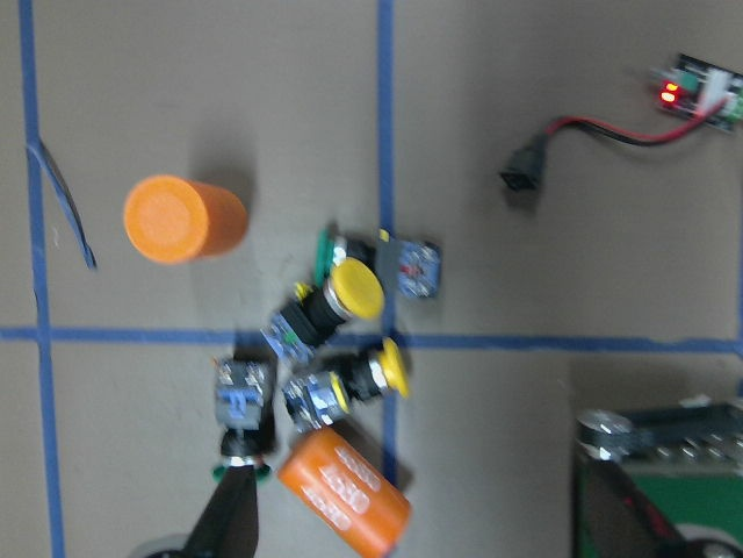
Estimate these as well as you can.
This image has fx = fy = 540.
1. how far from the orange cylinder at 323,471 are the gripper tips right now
Approximately 190 millimeters.
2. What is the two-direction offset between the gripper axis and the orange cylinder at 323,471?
46 millimeters left; 80 millimeters down.
